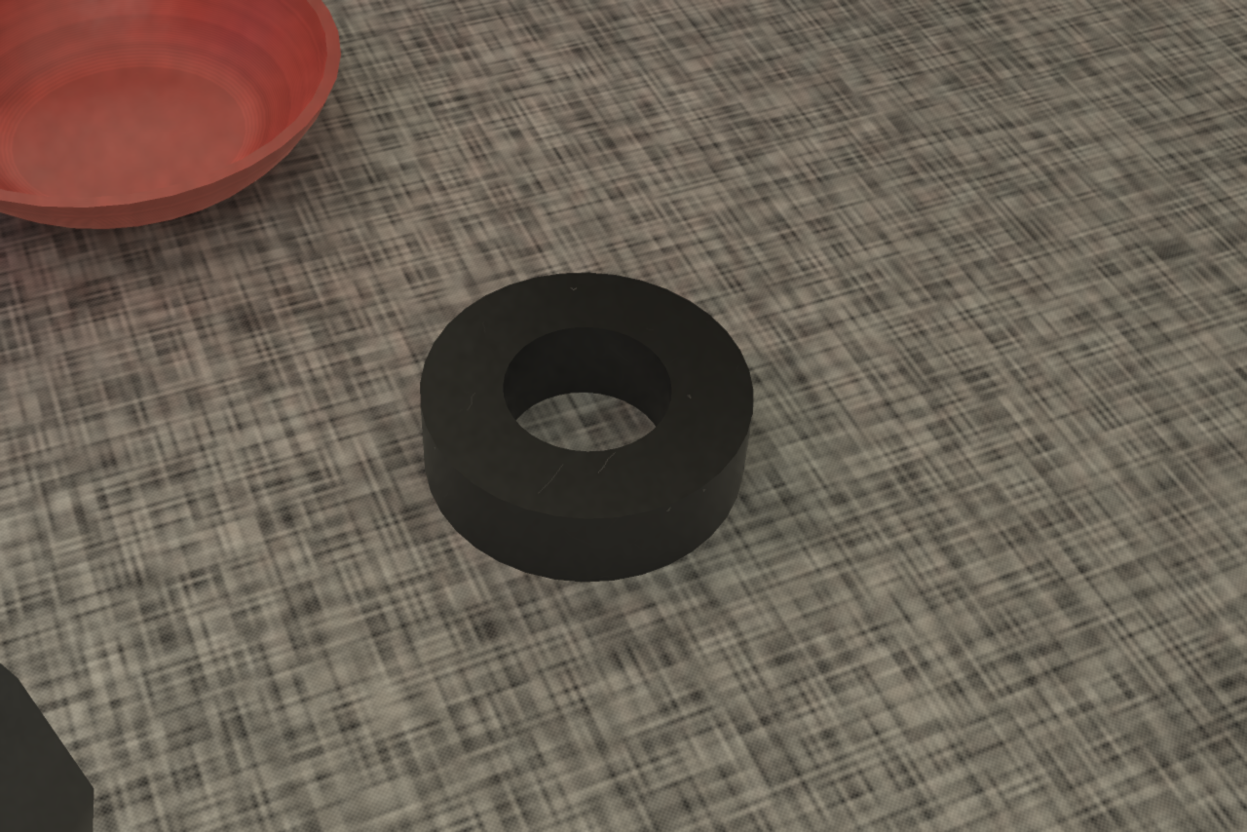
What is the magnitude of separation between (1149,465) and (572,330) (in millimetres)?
119

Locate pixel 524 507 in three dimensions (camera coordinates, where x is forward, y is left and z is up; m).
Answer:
(0.285, 0.018, -0.016)

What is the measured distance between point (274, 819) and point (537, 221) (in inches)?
6.05

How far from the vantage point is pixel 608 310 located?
319mm

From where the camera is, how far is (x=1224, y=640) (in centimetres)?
29.7

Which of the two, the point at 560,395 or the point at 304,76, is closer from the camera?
the point at 560,395

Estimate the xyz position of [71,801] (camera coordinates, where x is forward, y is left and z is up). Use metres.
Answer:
(0.151, 0.052, -0.036)

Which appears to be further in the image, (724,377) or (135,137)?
(135,137)

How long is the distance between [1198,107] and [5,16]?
0.291 meters

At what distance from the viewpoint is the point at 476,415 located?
0.299 metres

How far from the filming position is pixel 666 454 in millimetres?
295

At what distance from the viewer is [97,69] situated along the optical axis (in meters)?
0.387

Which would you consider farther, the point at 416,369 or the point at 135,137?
the point at 135,137

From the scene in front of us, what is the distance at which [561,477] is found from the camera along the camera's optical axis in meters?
0.290

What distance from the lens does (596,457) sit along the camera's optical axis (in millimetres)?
294

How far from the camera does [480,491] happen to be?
11.36 inches

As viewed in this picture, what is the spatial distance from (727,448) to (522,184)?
4.15 inches
